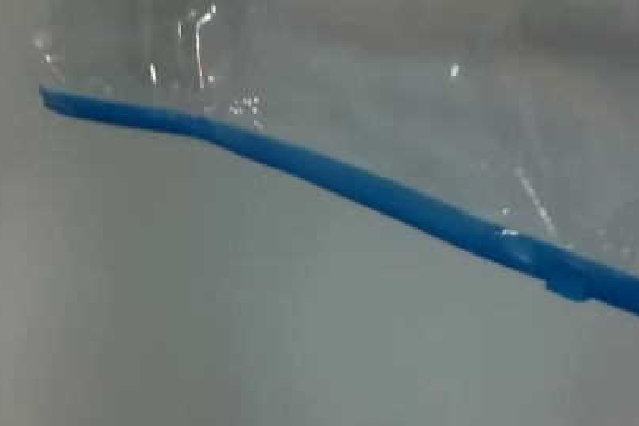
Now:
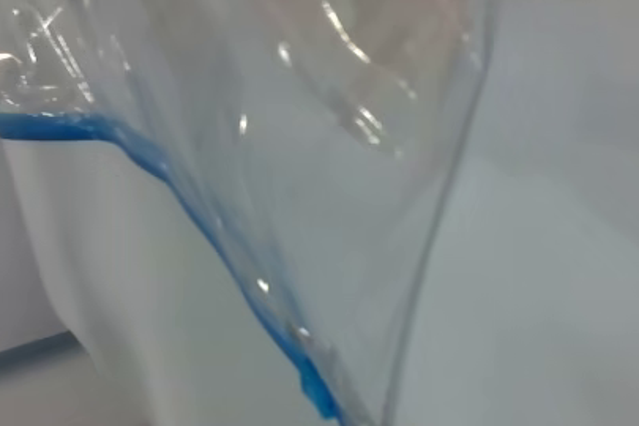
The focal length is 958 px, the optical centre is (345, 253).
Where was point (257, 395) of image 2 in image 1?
[184, 405]
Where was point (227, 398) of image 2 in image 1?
[132, 413]
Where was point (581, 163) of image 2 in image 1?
out of view
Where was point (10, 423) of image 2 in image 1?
out of view
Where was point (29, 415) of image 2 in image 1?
out of view
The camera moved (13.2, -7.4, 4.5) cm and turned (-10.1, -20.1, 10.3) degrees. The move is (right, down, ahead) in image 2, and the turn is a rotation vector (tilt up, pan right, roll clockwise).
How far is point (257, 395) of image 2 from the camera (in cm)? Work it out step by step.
Match in image 1: (184, 405)
Lens distortion: small
Without the rotation = (184, 405) rotated by (10.1, 20.1, -10.3) degrees = (537, 230)
Disparity in x = 537 - 257 = 280 px
Pixels from centre = 537 - 345 = 192 px
Depth = (focal length * move right - pixels from centre * move ahead) / disparity = (958 * 13.2 - 192 * 4.5) / 280 = (12645.6 - 864) / 280 = 11781.6 / 280 = 42.1 cm
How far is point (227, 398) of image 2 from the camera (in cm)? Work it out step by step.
Match in image 1: (132, 413)
Lens distortion: small
Without the rotation = (132, 413) rotated by (10.1, 20.1, -10.3) degrees = (488, 245)
Disparity in x = 488 - 227 = 261 px
Pixels from centre = 488 - 345 = 143 px
Depth = (focal length * move right - pixels from centre * move ahead) / disparity = (958 * 13.2 - 143 * 4.5) / 261 = (12645.6 - 643.5) / 261 = 12002.1 / 261 = 46.0 cm
